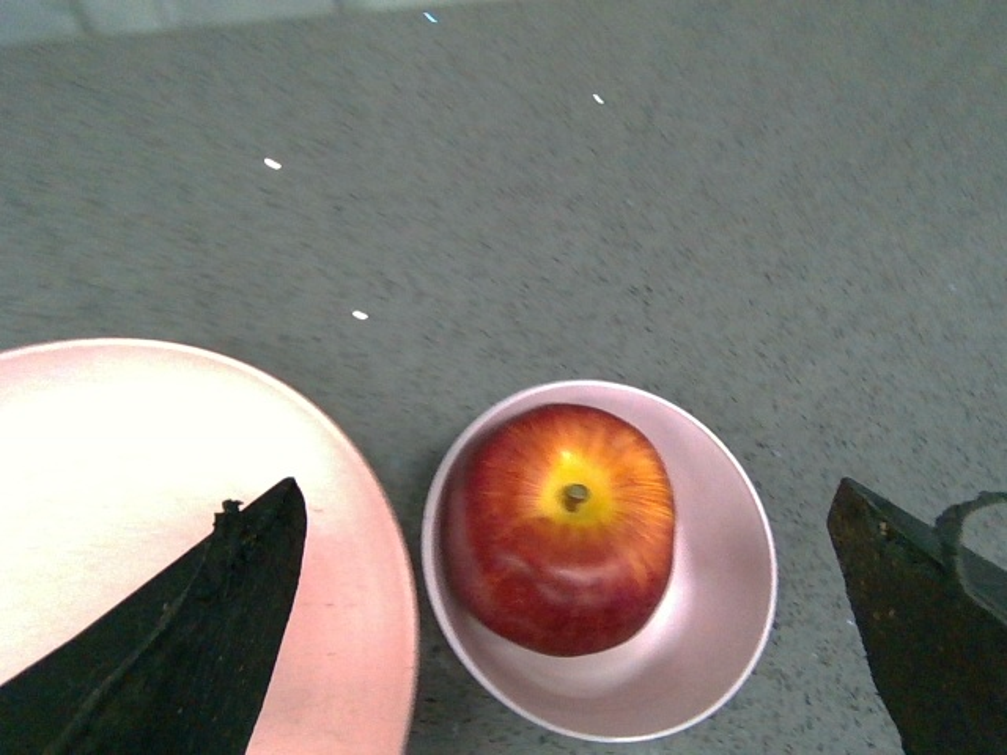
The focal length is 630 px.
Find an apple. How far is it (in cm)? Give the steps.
Location: (559, 529)
Edge pixels: (558, 405), (558, 655)
Span in pixels = 655 - 405 = 250 px
Real span ≈ 7.7 cm
Depth = focal length · real span / span in pixels = 630 · 7.7 / 250 = 19.4 cm
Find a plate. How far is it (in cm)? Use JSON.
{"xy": [126, 472], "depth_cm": 23.7}
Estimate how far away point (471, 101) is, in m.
0.380
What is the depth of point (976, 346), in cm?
34.4
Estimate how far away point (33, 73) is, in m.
0.339
